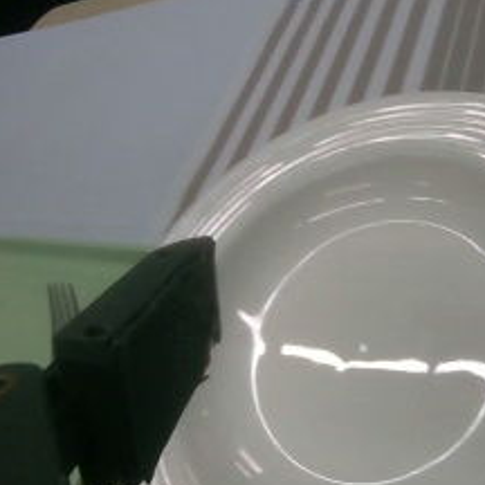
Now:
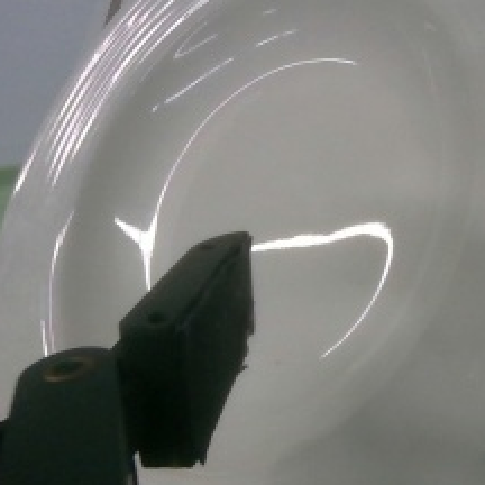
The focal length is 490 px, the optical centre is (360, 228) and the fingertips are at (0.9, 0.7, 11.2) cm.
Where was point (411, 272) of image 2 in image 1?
out of view
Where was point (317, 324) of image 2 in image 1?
[416, 444]
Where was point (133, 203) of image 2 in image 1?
[245, 302]
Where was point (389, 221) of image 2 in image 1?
out of view
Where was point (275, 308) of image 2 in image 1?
[371, 424]
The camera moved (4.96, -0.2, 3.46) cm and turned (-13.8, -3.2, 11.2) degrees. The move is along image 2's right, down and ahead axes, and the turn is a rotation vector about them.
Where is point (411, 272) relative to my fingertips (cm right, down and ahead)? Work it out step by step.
Same point in image 1: out of view, so can't triangulate
Depth ≈ 12.1 cm
Right of the camera = (x - centre x) · depth / focal length = (411 - 360) · 12.1 / 490 = 1.3 cm
Down from the camera = (y - centre y) · depth / focal length = (272 - 228) · 12.1 / 490 = 1.1 cm
Offset = (right, down, depth) - fingertips = (1.3, 1.1, 12.1) - (0.9, 0.7, 11.2) = (0.4, 0.4, 0.9) cm
Between the fingers? maybe
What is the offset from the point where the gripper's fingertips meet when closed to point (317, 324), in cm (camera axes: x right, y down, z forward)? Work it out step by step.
Same point in image 1: (416, 444)
Lens distortion: small
Without the rotation = (416, 444) rotated by (13.8, 3.2, -11.2) degrees = (467, 300)
Disparity in x = 467 - 317 = 150 px
Pixels from centre = 467 - 360 = 107 px
Depth = (focal length · move right - pixels from centre · move ahead) / disparity = (490 · 4.96 - 107 · 3.46) / 150 = (2430.4 - 370.22) / 150 = 2060.18 / 150 = 13.7 cm
Right of the camera = (x - centre x) · depth / focal length = (317 - 360) · 13.7 / 490 = -1.2 cm
Down from the camera = (y - centre y) · depth / focal length = (324 - 228) · 13.7 / 490 = 2.7 cm
Offset = (right, down, depth) - fingertips = (-1.2, 2.7, 13.7) - (0.9, 0.7, 11.2) = (-2.1, 2.0, 2.5) cm
Between the fingers? no
